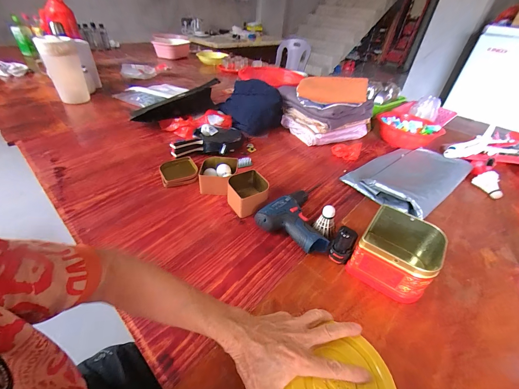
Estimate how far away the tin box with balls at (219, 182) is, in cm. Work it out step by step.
Edge pixels: (199, 171), (236, 171)
True span ≈ 10.4 cm
Span in pixels = 236 - 199 = 37 px
Focal length ≈ 240 px
Distance = focal length * true span / span in pixels = 240 * 10.4 / 37 = 67.5 cm
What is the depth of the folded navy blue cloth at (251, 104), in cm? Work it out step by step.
Edge pixels: (217, 108), (283, 108)
True span ≈ 26.9 cm
Span in pixels = 283 - 217 = 66 px
Distance = focal length * true span / span in pixels = 240 * 26.9 / 66 = 97.8 cm
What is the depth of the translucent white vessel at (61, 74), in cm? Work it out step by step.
Edge pixels: (50, 35), (80, 104)
True span ≈ 30.9 cm
Span in pixels = sqrt((80 - 50)^2 + (104 - 35)^2) = 75 px
Distance = focal length * true span / span in pixels = 240 * 30.9 / 75 = 98.9 cm
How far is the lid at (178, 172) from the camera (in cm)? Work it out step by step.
Edge pixels: (160, 175), (197, 168)
True span ≈ 11.2 cm
Span in pixels = sqrt((197 - 160)^2 + (175 - 168)^2) = 38 px
Distance = focal length * true span / span in pixels = 240 * 11.2 / 38 = 70.7 cm
